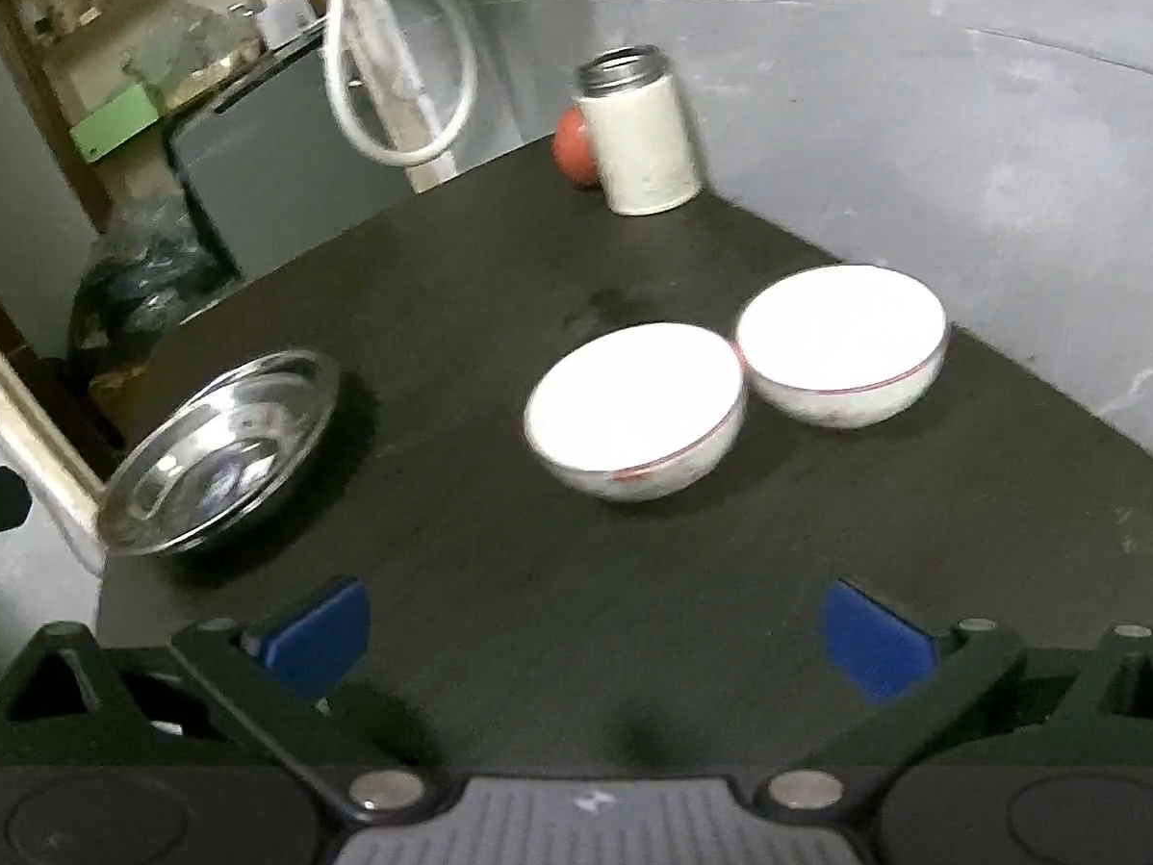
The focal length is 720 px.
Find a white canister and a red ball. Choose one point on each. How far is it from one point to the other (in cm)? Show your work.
White canister: pixel (642, 147), depth ≈ 44.7 cm
Red ball: pixel (575, 147), depth ≈ 51.0 cm
Offset in the image plane ≈ 5.3 cm
Depth offset = 51.0 - 44.7 = 6.3 cm
Straight-line distance = √(offset in the image plane² + depth offset²) = √(5.3² + 6.3²) = 8.2 cm
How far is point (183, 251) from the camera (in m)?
1.560
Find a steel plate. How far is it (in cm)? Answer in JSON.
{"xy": [223, 470], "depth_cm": 38.1}
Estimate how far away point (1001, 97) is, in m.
0.218
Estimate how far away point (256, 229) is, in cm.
116.3
